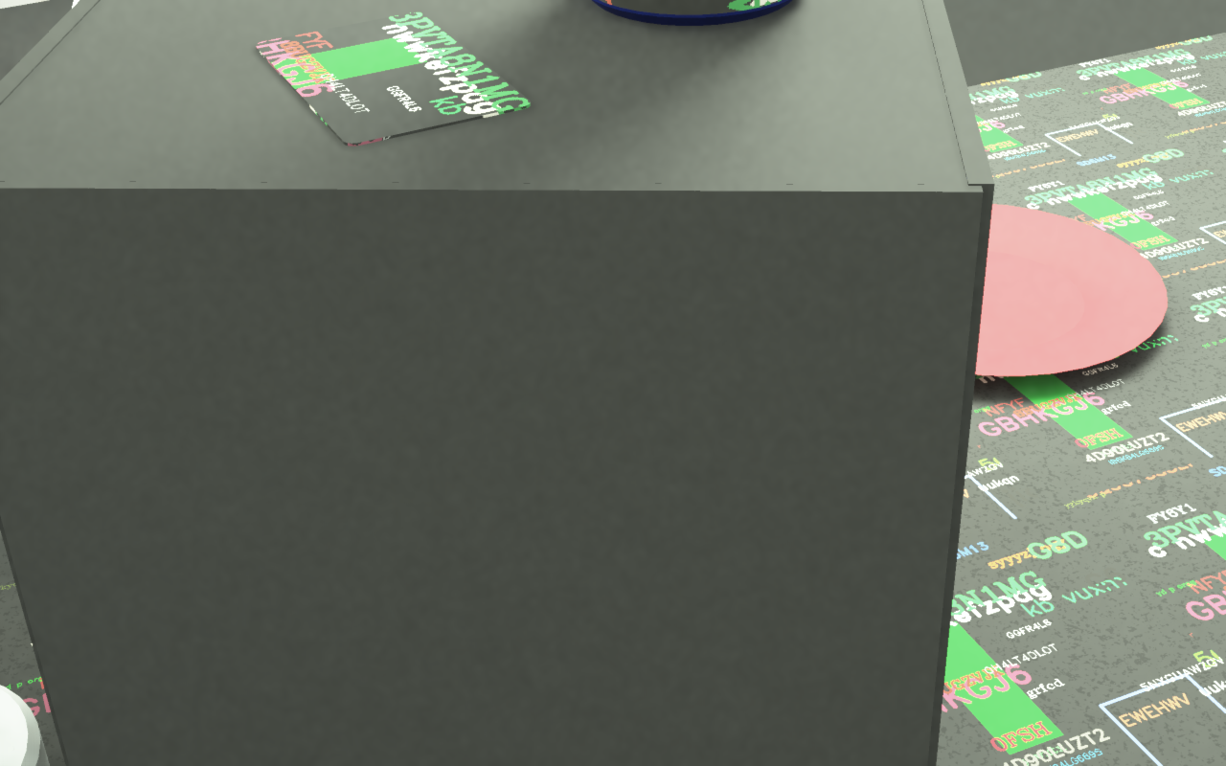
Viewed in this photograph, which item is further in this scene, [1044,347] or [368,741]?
[1044,347]

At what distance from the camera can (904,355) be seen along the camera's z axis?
436 mm

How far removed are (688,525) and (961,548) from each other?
37.8 cm

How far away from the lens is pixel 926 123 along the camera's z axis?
44.5 cm

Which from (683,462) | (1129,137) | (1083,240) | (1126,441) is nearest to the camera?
(683,462)

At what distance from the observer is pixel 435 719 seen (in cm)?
51.6

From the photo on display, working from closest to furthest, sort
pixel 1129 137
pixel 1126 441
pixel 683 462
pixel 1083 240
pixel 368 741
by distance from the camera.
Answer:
1. pixel 683 462
2. pixel 368 741
3. pixel 1126 441
4. pixel 1083 240
5. pixel 1129 137

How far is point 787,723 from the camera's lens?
507 mm

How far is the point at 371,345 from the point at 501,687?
0.123 metres

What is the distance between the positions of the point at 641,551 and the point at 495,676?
6.6cm

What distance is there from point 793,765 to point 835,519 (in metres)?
0.094

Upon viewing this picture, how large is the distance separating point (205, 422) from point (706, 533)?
0.465 feet

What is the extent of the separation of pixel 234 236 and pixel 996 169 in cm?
83.3

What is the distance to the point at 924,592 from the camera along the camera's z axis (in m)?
0.477

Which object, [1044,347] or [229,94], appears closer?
[229,94]

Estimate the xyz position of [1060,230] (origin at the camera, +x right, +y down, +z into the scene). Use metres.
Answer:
(0.283, -0.097, 1.066)

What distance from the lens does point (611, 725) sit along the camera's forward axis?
512 millimetres

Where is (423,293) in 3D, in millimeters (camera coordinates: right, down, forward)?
(-49, -23, 436)

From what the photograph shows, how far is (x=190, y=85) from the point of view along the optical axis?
48.3cm

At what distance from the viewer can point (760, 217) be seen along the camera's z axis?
0.418 meters

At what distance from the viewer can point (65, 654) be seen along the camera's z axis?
0.512m

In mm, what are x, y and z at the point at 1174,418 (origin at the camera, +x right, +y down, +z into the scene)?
(301, 19, 905)

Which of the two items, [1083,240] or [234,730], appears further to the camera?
[1083,240]
